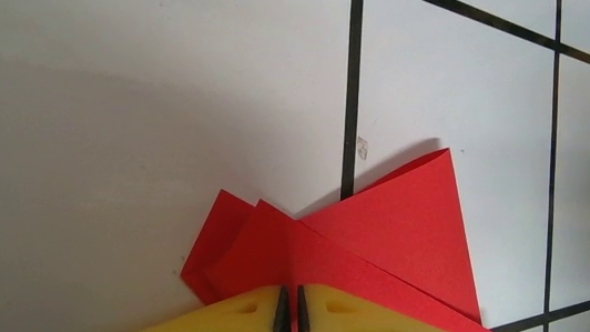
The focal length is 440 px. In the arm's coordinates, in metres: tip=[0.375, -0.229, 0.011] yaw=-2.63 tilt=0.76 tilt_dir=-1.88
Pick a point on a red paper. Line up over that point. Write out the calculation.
Red paper: pixel (404, 224)
Where the gripper would land: (286, 301)
Offset right in the picture ≈ 0.037 m
Offset up in the picture ≈ 0.013 m
Picture right, in the arm's axes = (cos(yaw), sin(yaw)) = (cos(-2.63), sin(-2.63)) = (-0.872, -0.490)
Picture up, in the arm's axes = (-sin(yaw), cos(yaw)) = (0.490, -0.872)
Move = offset right × picture right + offset up × picture up = 0.037 × (-0.872, -0.490) + 0.013 × (0.490, -0.872) = (-0.026, -0.029) m
New position = tip + move = (0.375, -0.229) + (-0.026, -0.029) = (0.349, -0.258) m
Distance to move = √((-0.026)² + (-0.029)²) = 0.039 m
Lined up before moving (within 0.02 m)? 0.039 ≥ 0.02, so no
